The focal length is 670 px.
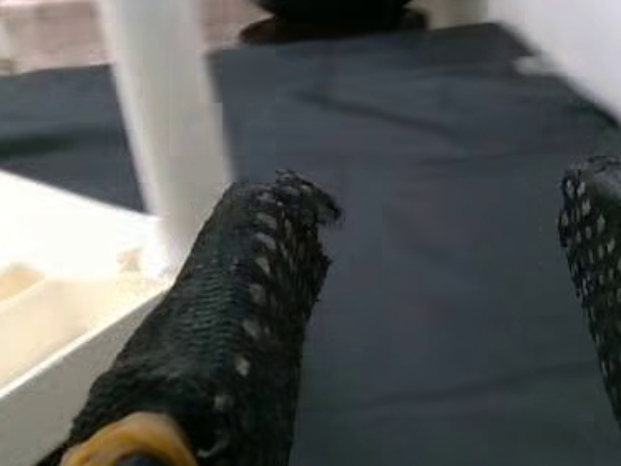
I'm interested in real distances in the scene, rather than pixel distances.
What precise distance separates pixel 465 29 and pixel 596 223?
2.475 feet

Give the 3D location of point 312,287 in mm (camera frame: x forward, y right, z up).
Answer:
(92, 1, -7)

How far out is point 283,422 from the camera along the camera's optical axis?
0.07 meters

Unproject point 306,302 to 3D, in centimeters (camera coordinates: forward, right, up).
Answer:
(8.6, 0.0, -0.9)

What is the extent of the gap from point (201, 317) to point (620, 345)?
0.155ft

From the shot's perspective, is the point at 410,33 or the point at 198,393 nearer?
the point at 198,393

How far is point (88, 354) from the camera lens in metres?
0.27

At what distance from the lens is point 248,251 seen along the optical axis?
0.07m

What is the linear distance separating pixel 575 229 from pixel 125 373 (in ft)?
0.20

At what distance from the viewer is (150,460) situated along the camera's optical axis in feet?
0.22

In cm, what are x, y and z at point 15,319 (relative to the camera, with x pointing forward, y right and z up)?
(29.9, -12.2, -3.5)

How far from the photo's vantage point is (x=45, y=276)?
0.33 meters

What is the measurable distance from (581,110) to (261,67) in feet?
1.21

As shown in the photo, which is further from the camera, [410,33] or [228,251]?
[410,33]

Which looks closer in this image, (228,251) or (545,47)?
(228,251)

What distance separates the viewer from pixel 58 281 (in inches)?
12.42

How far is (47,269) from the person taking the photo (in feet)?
1.12

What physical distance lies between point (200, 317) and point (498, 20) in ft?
2.62

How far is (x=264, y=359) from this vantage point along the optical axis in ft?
0.22

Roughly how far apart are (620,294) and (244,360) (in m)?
0.04

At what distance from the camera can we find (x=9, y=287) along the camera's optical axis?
0.33 metres
